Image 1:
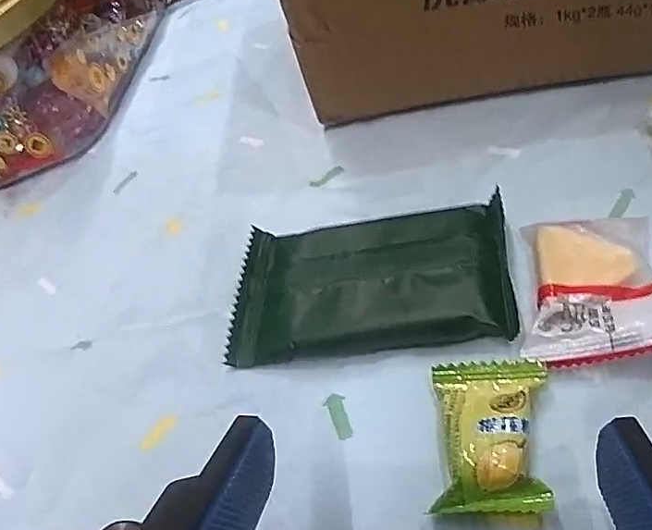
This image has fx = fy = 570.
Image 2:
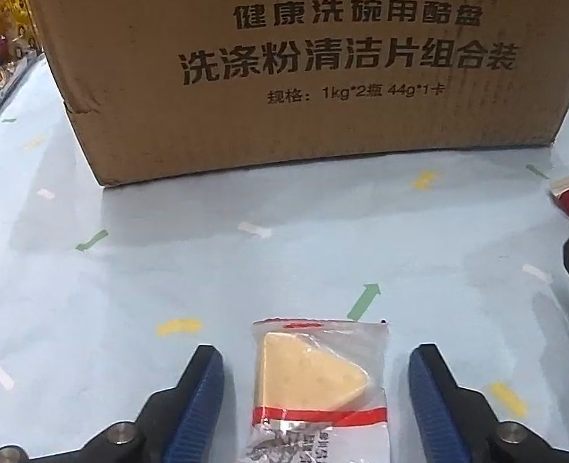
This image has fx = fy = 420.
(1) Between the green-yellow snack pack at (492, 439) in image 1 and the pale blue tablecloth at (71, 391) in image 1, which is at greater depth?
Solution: The pale blue tablecloth, I'd say.
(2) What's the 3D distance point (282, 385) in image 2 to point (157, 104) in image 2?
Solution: Close to 11.2 centimetres.
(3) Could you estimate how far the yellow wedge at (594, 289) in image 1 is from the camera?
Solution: About 15.1 centimetres from the camera.
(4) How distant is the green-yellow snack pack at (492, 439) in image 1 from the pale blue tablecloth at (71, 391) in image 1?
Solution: Around 15.4 centimetres.
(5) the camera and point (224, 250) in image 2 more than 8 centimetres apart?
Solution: yep
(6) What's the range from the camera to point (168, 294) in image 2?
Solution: About 14.4 centimetres.
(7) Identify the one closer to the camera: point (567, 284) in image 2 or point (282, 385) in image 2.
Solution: Point (282, 385) in image 2, it seems.
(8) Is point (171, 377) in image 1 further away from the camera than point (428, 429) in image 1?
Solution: yep
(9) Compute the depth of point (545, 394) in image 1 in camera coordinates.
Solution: 14.5 centimetres or so.
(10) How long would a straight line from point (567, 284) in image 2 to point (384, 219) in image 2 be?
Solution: Roughly 7.9 centimetres in a straight line.
